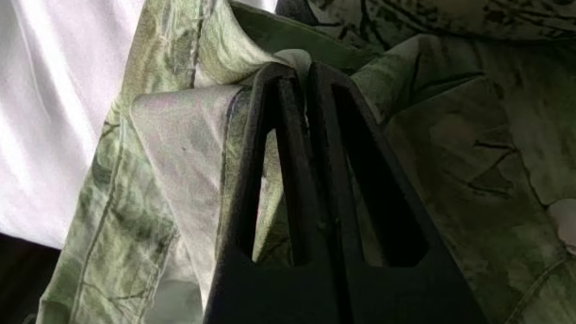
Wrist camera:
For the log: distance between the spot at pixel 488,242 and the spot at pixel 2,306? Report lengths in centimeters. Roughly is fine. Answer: 154
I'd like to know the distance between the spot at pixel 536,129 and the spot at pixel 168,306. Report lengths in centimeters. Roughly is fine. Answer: 14
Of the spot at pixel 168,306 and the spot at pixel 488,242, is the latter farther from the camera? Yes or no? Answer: no
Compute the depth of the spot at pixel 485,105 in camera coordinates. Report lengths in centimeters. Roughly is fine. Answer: 16
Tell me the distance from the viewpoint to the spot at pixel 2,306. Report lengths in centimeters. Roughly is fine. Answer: 148
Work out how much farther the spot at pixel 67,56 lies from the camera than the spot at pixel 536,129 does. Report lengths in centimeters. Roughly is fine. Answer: 12
